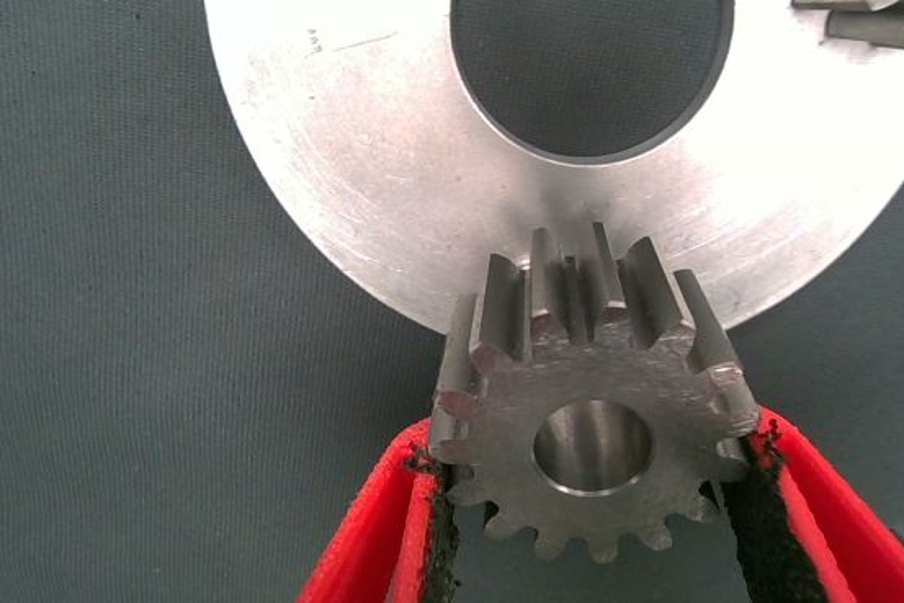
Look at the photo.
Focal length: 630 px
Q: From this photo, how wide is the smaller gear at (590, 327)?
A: 0.039 metres
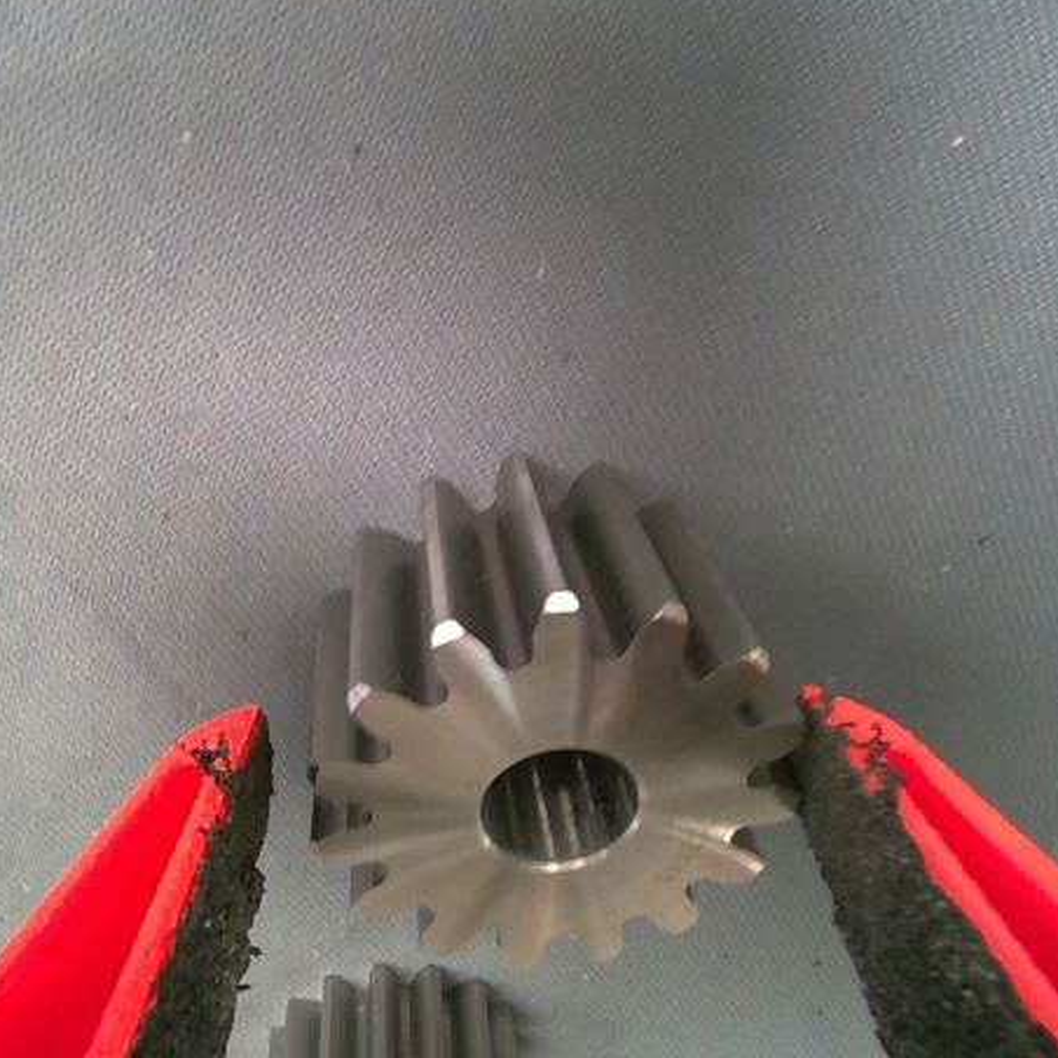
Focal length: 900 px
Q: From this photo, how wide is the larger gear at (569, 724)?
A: 0.046 metres
